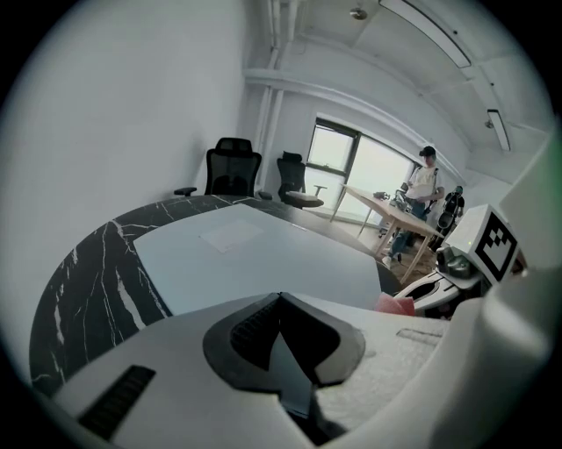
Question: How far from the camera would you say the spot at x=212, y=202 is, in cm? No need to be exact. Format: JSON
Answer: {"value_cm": 45}

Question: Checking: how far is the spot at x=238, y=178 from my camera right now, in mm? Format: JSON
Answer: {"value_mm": 1167}

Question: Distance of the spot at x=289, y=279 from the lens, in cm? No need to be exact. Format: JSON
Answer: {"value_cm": 15}

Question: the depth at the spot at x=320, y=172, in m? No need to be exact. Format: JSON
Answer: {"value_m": 2.41}

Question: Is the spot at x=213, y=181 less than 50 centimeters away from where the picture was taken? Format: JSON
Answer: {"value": false}

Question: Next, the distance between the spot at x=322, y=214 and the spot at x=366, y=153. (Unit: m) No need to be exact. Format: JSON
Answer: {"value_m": 1.58}

